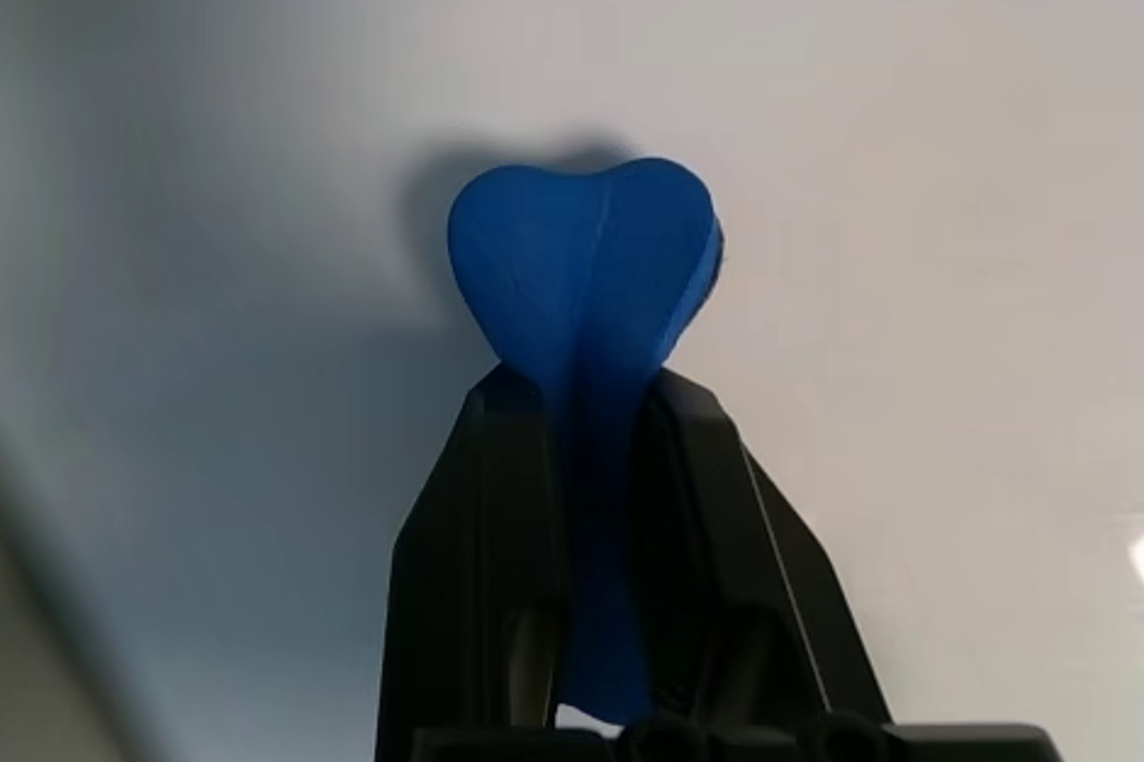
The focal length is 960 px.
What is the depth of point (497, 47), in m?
0.143
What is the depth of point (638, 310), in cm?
12.7
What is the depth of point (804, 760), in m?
0.067
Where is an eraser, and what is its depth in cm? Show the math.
Pixel: (590, 269)
Edge pixels: (581, 174), (611, 719)
Size in pixels = sqrt((611 - 581)**2 + (719 - 174)**2) = 546 px
Actual size ~ 7.3 cm
Distance = focal length * actual size / size in pixels = 960 * 7.3 / 546 = 12.8 cm
